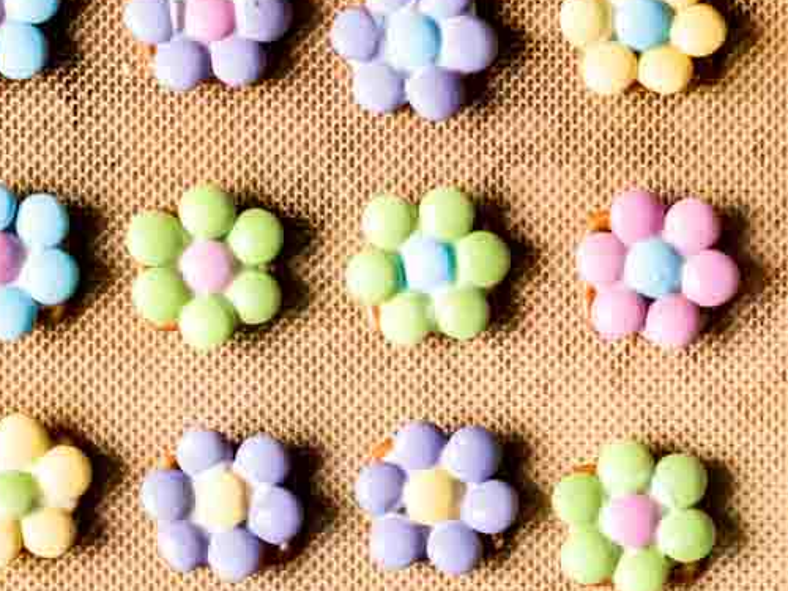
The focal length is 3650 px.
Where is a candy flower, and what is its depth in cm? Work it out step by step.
Position in the image: (643, 24)
Opposite edges: (569, 43), (716, 10)
Apparent size = √((716 - 569)² + (43 - 10)²) = 151 px
Physical size ≈ 3.6 cm
Distance = focal length × physical size / apparent size = 3650 × 3.6 / 151 = 87.0 cm
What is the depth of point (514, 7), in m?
0.885
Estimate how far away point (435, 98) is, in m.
0.879
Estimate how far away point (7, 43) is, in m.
0.878
